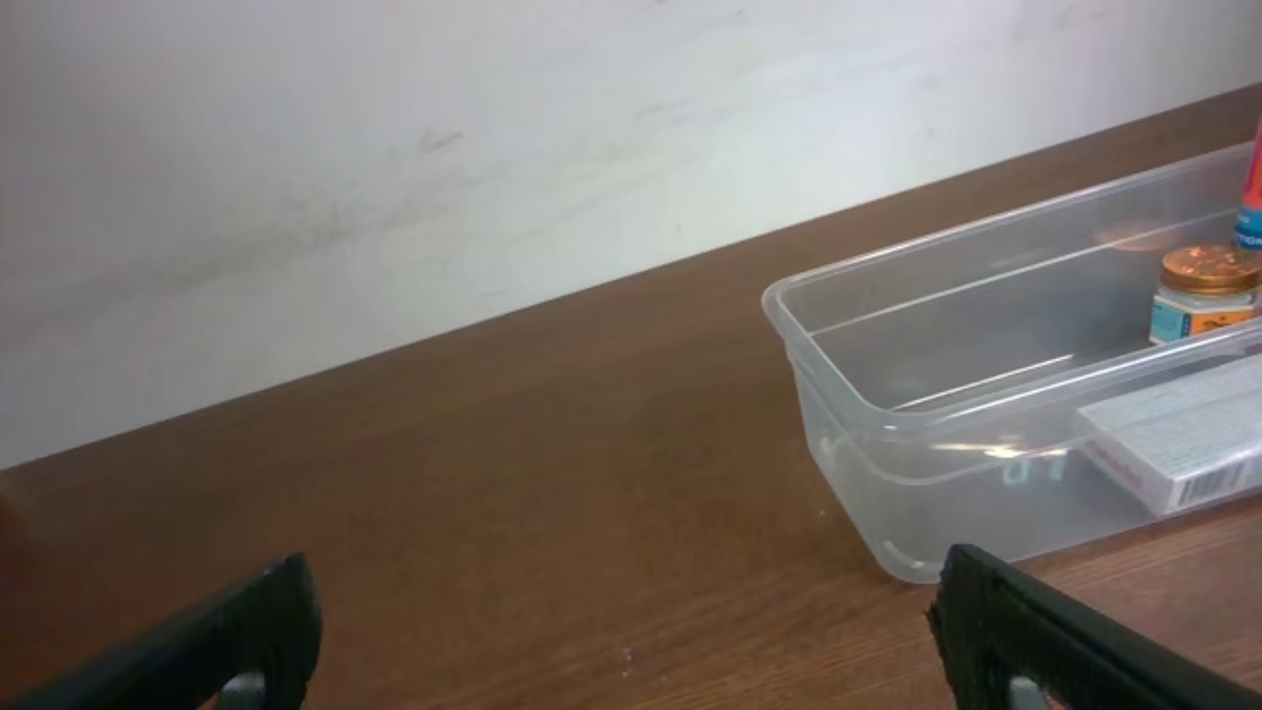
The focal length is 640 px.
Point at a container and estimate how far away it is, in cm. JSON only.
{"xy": [961, 334], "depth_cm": 34.8}
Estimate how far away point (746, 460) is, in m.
0.37
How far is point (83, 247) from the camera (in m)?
0.54
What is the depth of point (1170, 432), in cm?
23.4
